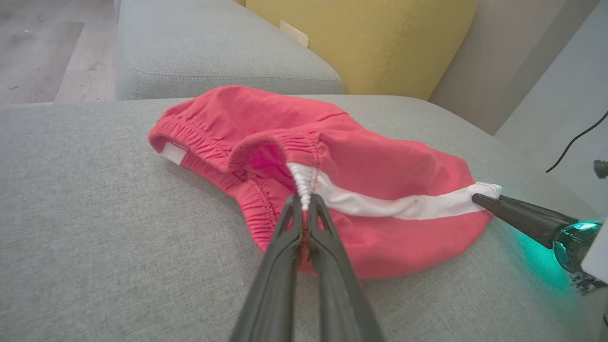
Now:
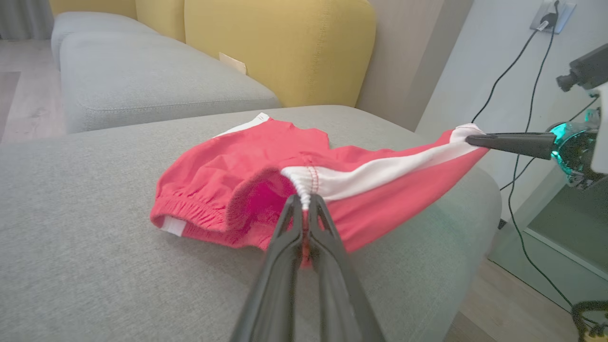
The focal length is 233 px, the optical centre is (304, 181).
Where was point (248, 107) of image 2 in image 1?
[309, 87]
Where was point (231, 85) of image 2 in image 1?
[293, 59]
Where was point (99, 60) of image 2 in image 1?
[156, 16]
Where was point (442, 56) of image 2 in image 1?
[550, 54]
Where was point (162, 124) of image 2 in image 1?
hidden
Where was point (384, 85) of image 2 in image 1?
[470, 80]
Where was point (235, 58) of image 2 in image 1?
[298, 28]
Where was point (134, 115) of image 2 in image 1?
[186, 84]
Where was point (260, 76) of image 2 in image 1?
[324, 52]
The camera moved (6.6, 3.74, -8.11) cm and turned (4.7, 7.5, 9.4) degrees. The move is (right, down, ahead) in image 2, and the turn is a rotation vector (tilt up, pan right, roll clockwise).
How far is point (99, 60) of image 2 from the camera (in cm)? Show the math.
In image 1: (156, 16)
Lens distortion: too large to triangulate
Estimated depth ≈ 68.7 cm
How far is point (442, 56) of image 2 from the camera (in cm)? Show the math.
In image 1: (550, 54)
Lens distortion: too large to triangulate
Estimated depth ≈ 87.3 cm
